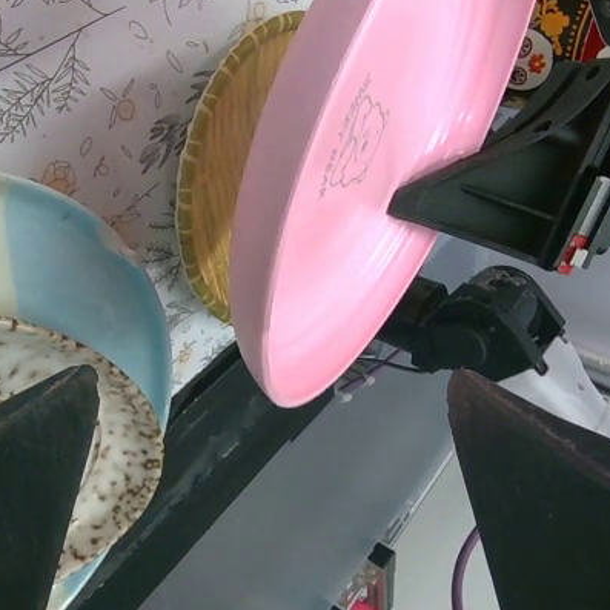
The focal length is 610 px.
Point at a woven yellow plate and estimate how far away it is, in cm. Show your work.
Location: (225, 119)
Edge pixels: (193, 288), (256, 28)
Apparent size = √((256 - 193)² + (288 - 28)²) = 268 px
Actual size ≈ 12.7 cm
Distance = focal length × actual size / apparent size = 610 × 12.7 / 268 = 28.9 cm
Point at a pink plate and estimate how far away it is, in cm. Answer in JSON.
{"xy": [403, 53], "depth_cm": 21.9}
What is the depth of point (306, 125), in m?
0.13
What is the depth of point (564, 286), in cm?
73.2
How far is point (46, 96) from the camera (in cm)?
23.5
